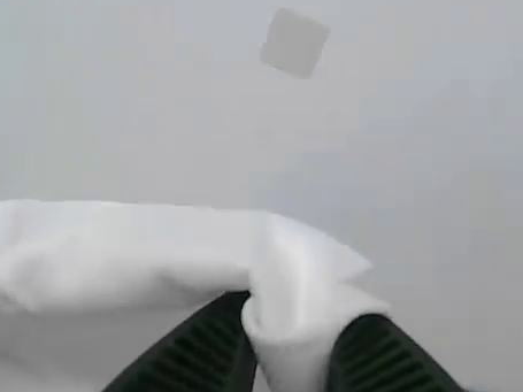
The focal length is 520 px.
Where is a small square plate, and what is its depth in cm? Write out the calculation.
Position in the image: (294, 41)
Endpoints: (282, 71), (304, 16)
Span in pixels = sqrt((304 - 282)**2 + (71 - 16)**2) = 59 px
True span ~ 6.0 cm
Distance = focal length * true span / span in pixels = 520 * 6.0 / 59 = 52.9 cm
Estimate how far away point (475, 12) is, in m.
0.532
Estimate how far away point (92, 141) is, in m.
0.565
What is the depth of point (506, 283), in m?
0.656
